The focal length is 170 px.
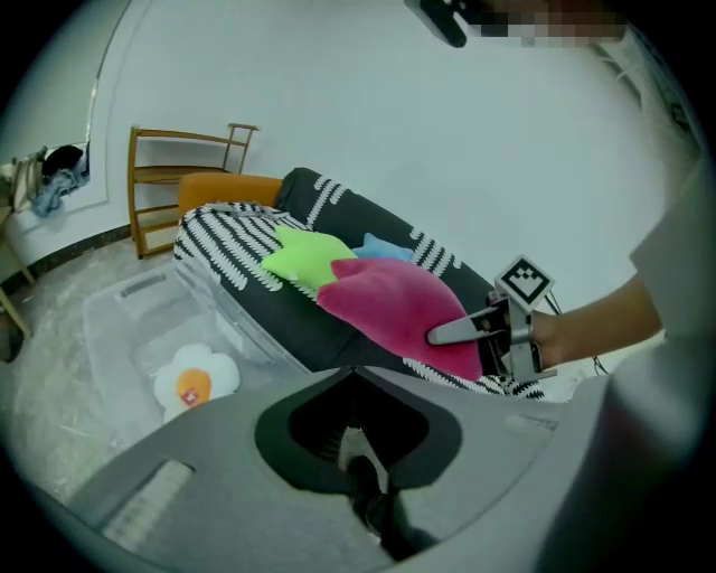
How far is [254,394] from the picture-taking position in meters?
0.065

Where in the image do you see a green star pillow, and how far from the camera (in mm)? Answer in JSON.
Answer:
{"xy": [301, 256], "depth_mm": 439}

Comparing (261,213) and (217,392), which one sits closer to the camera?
(217,392)

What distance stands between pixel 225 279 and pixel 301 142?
965 mm

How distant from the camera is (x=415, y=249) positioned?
820 millimetres

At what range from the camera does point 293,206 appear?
91.7 cm

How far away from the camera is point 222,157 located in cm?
87.9

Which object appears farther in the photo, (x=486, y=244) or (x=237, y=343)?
(x=486, y=244)

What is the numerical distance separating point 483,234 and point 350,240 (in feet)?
2.367

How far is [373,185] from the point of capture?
85.0 centimetres

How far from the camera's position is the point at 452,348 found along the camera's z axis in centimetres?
19.7

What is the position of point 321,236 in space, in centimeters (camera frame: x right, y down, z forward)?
(-10.6, -15.5, 53.3)

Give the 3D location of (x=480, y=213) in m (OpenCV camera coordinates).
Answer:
(0.654, -0.370, 0.722)

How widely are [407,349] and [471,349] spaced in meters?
0.086

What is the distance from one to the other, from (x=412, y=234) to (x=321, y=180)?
589 mm

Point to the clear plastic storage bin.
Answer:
[122, 297]

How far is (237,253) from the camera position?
49.7cm

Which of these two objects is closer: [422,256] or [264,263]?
[264,263]

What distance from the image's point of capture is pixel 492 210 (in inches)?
27.35
